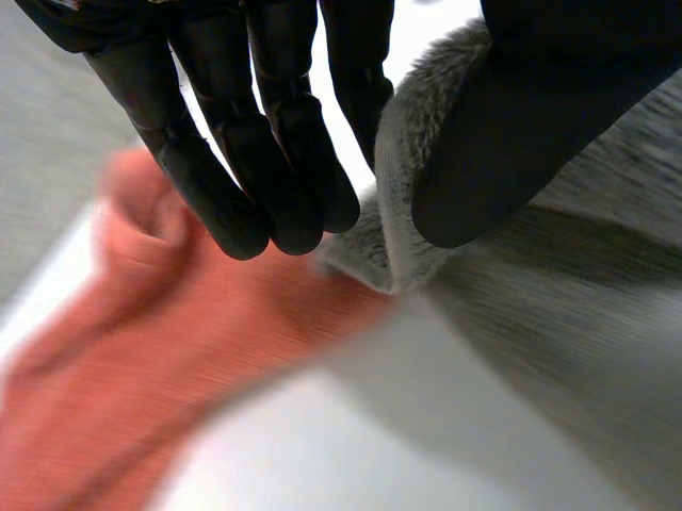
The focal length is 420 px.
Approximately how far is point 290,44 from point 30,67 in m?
0.483

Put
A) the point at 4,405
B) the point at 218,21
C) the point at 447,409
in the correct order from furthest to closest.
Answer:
the point at 4,405 > the point at 447,409 > the point at 218,21

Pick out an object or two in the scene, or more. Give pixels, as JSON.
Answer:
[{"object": "grey towel", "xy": [399, 180]}]

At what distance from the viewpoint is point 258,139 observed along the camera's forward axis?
0.124 metres

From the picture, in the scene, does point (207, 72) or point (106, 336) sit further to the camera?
point (106, 336)

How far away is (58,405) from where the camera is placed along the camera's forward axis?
238mm

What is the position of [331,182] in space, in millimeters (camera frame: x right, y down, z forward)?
(-3, -24, 133)

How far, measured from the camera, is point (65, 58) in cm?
47.1

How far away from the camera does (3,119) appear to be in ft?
1.455

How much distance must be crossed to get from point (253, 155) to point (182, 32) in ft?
0.117

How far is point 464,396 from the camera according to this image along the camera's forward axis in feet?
0.511

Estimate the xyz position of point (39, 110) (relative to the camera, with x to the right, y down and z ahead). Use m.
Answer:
(-0.338, -0.167, 0.464)

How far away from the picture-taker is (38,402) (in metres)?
0.250

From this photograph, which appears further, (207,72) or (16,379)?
(16,379)

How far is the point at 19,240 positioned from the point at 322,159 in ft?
1.620

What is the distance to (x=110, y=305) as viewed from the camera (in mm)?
227

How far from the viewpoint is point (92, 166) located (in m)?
0.509
